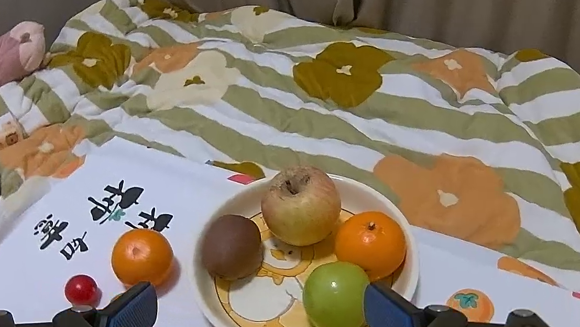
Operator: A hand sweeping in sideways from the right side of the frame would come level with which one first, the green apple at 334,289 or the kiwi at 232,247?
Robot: The green apple.
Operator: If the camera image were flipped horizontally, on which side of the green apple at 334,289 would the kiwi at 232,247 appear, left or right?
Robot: Right.
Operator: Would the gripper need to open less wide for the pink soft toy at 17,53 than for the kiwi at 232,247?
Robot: No.
